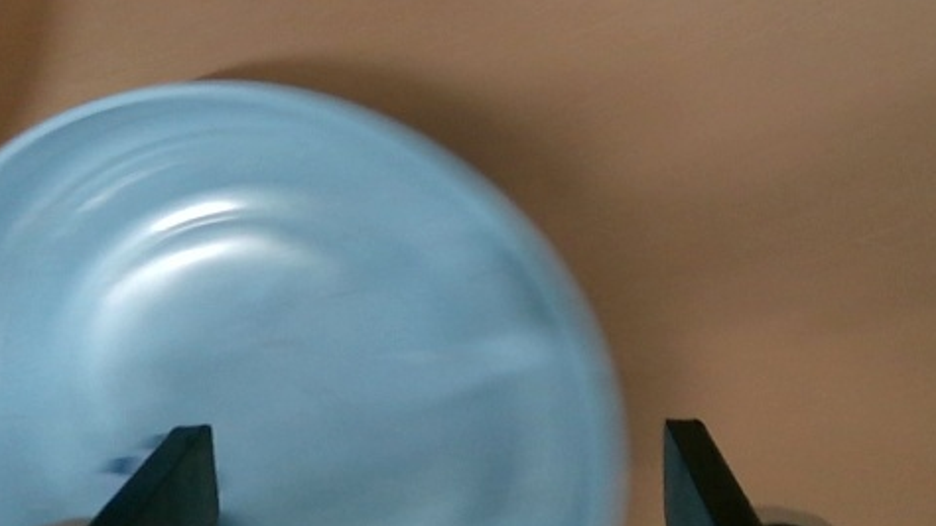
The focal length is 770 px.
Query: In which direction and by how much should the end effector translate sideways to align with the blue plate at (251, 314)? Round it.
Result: left 6 cm
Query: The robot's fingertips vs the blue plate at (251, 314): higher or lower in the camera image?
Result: lower
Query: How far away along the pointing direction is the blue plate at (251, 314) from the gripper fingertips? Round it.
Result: 5 cm
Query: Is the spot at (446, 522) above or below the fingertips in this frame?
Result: below
